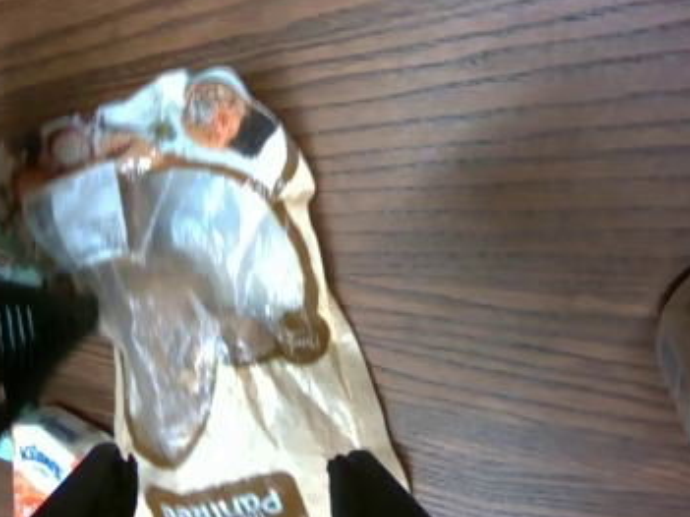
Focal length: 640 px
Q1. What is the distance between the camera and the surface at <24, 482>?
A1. 300 mm

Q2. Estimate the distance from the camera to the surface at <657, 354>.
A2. 234 mm

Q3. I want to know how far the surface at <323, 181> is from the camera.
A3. 256 mm

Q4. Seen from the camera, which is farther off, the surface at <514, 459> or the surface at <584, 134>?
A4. the surface at <514, 459>

